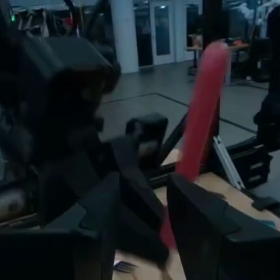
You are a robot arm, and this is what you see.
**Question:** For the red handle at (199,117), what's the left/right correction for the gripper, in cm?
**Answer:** 1.9 cm to the right

